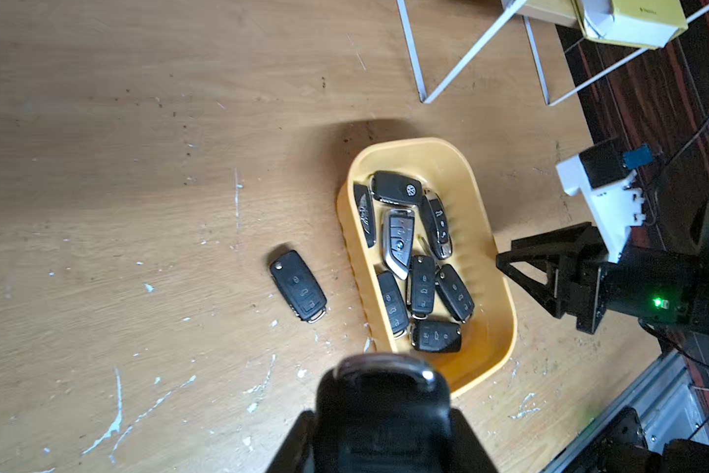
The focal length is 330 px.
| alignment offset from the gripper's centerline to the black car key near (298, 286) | 7.3 cm left, 9.7 cm down |
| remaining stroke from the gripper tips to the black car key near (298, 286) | 20.4 cm |
